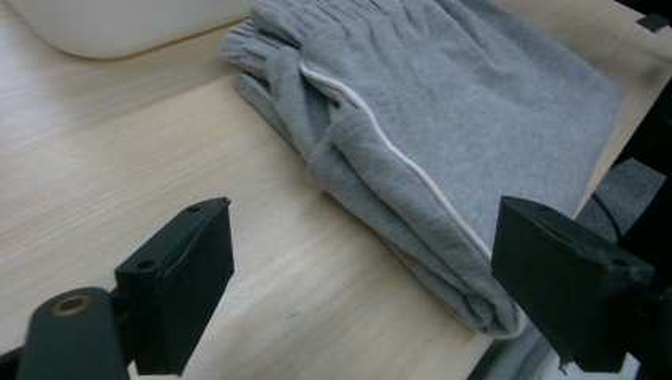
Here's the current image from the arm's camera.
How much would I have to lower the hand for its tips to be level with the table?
~3.9cm
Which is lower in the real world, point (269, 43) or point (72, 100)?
Point (72, 100)
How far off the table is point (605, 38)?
~0.0cm
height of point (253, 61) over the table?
~2.5cm
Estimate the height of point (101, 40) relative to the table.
~1.6cm
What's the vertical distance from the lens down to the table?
~13.2cm
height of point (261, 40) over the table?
~2.9cm
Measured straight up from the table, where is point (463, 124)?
~1.5cm
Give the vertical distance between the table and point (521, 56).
~1.9cm
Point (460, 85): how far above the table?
~1.6cm
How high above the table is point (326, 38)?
~4.3cm
